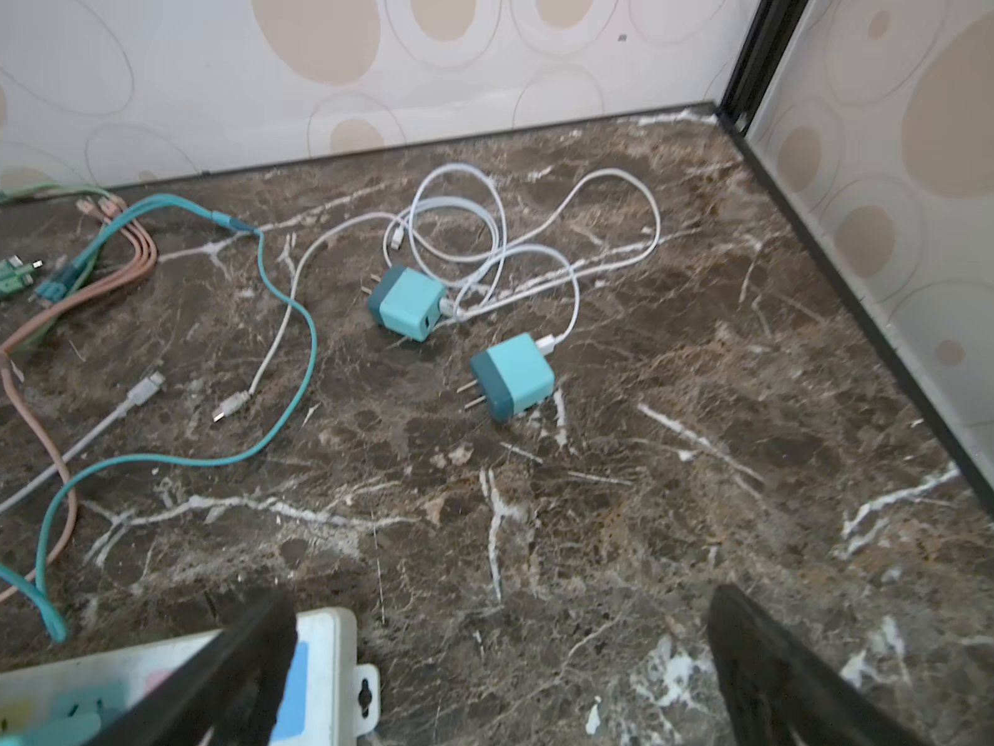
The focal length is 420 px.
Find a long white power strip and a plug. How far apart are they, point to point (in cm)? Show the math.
Long white power strip: at (9, 725), depth ≈ 19.3 cm
Plug: at (404, 300), depth ≈ 30.3 cm
Gap across the image ≈ 25.4 cm
Depth gap = 30.3 - 19.3 = 11.0 cm
Distance = √(gap across the image² + depth gap²) = √(25.4² + 11.0²) = 27.7 cm
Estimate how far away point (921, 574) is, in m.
0.231
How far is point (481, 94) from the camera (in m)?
0.441
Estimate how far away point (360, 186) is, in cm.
40.4
